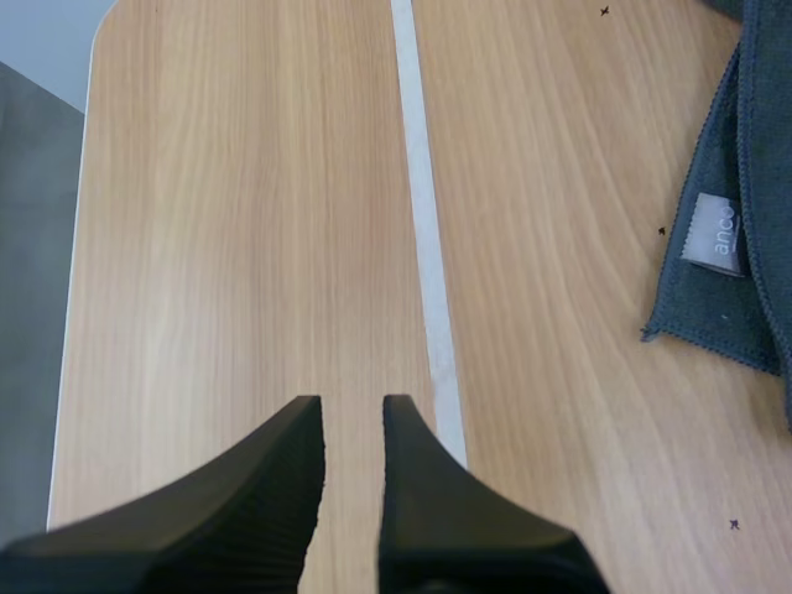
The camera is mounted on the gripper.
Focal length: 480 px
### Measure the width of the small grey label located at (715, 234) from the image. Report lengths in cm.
2.0 cm

